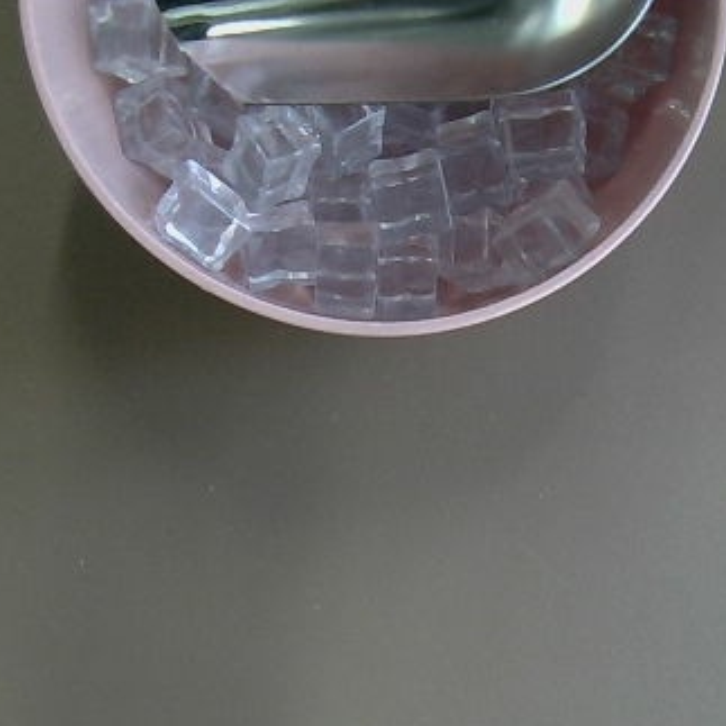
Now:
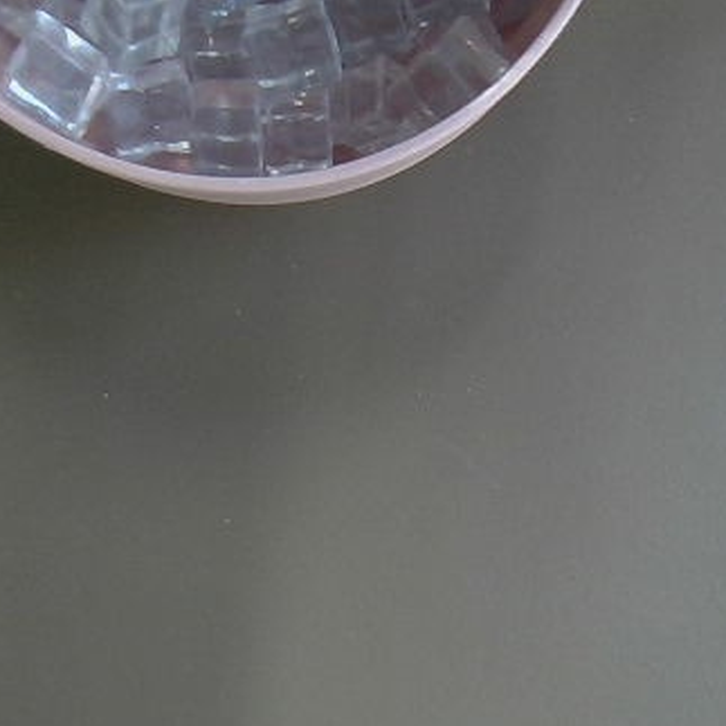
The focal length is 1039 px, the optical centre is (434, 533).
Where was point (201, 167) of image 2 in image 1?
[318, 296]
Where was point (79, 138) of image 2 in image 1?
[216, 270]
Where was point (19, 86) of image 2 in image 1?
[167, 224]
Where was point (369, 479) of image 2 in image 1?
[447, 573]
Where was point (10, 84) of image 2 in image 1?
[159, 220]
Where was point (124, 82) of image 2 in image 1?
[259, 222]
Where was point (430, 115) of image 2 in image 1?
[525, 259]
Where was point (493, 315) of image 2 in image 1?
[566, 428]
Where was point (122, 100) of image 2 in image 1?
[256, 237]
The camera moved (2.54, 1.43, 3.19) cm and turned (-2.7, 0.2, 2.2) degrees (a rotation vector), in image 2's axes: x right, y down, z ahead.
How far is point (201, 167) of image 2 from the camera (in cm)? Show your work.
In image 1: (318, 296)
Lens distortion: small
Without the rotation = (318, 296) rotated by (2.7, -0.2, -2.2) degrees = (303, 249)
Disparity in x = 303 - 201 = 102 px
Pixels from centre = 303 - 434 = -131 px
Depth = (focal length * move right - pixels from centre * move ahead) / disparity = (1039 * 2.54 - (-131) * 3.19) / 102 = (2639.06 - (-417.89)) / 102 = 3056.95 / 102 = 30.0 cm
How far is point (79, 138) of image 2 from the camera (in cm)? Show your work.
In image 1: (216, 270)
Lens distortion: small
Without the rotation = (216, 270) rotated by (2.7, -0.2, -2.2) degrees = (198, 226)
Disparity in x = 198 - 79 = 119 px
Pixels from centre = 198 - 434 = -236 px
Depth = (focal length * move right - pixels from centre * move ahead) / disparity = (1039 * 2.54 - (-236) * 3.19) / 119 = (2639.06 - (-752.84)) / 119 = 3391.9 / 119 = 28.5 cm
